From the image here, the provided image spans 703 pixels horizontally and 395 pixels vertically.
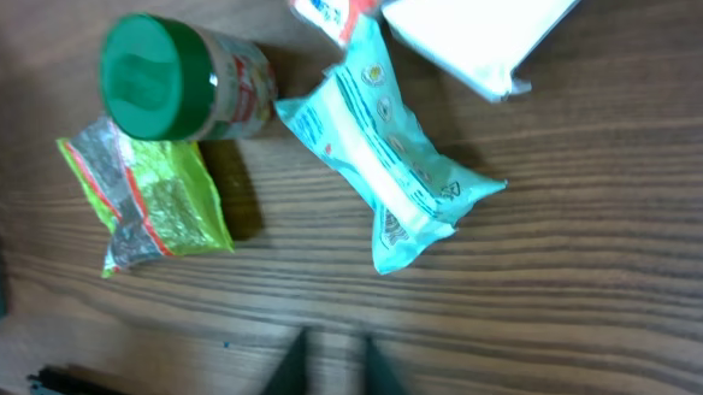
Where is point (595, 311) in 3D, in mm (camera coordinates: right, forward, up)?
(126, 206, -59)

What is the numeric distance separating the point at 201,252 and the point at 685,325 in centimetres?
29.8

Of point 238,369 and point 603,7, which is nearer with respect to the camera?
point 603,7

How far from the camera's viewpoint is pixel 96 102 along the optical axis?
34.9cm

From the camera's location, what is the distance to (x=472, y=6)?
0.584ft

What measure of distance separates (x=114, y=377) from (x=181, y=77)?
381mm

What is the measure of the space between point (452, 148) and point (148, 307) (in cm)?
31.8

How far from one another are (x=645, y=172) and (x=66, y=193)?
482 mm

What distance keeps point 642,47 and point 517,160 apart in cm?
7.1

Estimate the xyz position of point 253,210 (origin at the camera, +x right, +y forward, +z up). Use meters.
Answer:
(-0.074, 0.291, -0.010)

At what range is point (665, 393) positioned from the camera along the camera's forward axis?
0.199 m

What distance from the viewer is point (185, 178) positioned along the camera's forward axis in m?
0.281

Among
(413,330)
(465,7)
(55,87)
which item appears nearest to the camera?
(465,7)

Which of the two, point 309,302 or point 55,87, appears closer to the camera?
point 309,302

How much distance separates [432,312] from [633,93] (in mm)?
156

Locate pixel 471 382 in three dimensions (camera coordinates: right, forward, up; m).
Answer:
(0.073, 0.241, -0.114)

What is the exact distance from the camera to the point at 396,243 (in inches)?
8.19

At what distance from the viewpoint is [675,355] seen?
0.640ft

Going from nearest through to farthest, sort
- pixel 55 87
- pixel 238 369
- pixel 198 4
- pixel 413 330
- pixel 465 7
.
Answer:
pixel 465 7 → pixel 413 330 → pixel 198 4 → pixel 238 369 → pixel 55 87

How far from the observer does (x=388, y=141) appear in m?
0.195

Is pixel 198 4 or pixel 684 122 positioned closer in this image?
pixel 684 122

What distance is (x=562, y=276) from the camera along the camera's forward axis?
21.0 centimetres

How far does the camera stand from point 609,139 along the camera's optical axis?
0.192 metres
